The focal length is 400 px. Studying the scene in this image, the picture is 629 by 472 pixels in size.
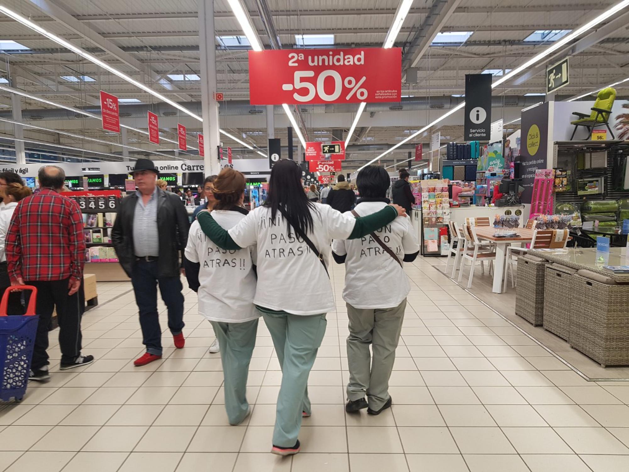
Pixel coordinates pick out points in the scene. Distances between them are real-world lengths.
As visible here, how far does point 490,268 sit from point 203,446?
19.6ft

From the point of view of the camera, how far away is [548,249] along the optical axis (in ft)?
15.0

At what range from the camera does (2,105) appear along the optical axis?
1694cm

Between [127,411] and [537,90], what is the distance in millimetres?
18346

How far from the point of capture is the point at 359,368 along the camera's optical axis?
8.38 feet

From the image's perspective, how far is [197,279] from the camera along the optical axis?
274cm

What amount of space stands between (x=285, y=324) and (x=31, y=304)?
200 cm

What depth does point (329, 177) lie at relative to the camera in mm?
29312

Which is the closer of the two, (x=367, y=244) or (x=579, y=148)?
(x=367, y=244)

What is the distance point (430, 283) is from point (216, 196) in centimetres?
475

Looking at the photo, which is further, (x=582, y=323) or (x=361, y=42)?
(x=361, y=42)

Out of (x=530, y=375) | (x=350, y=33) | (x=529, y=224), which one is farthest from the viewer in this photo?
(x=350, y=33)

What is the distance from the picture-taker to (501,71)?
46.2ft

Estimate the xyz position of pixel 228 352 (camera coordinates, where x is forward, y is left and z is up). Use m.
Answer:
(2.39, 0.52, -0.70)

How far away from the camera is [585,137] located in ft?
21.8

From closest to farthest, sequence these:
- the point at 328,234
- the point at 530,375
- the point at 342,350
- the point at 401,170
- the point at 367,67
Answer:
1. the point at 328,234
2. the point at 530,375
3. the point at 342,350
4. the point at 367,67
5. the point at 401,170

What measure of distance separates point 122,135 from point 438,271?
60.7ft

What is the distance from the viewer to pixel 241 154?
36.3 meters

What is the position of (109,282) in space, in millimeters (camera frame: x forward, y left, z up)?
(6789, 3502, -787)

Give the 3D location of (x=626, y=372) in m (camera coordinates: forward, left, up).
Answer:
(3.11, -2.44, -1.06)

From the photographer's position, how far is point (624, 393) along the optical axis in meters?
2.81

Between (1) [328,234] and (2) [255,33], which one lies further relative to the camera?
(2) [255,33]

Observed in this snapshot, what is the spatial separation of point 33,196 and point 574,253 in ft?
16.3
